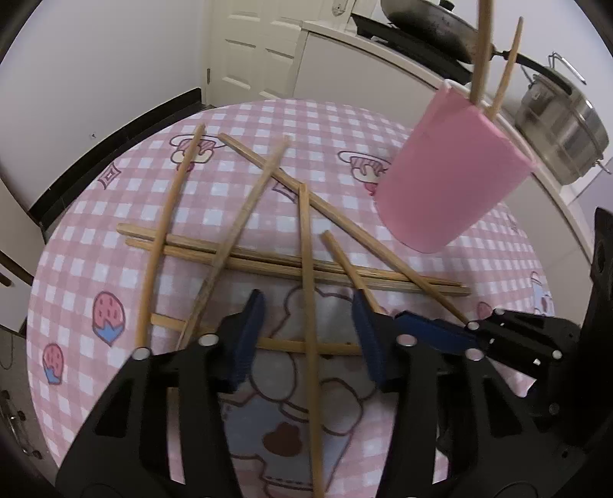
Tell me how far into the scene the pink cup at (448, 179) sits, measured from the camera. (in millimeters) Roughly is fine.
115 mm
is the camera less than 60 mm away from pixel (441, 344)
no
In terms of depth, which comes first from the camera: pixel (281, 185) or pixel (421, 71)?
pixel (281, 185)
which is nearer, pixel (447, 207) or pixel (404, 208)
pixel (447, 207)
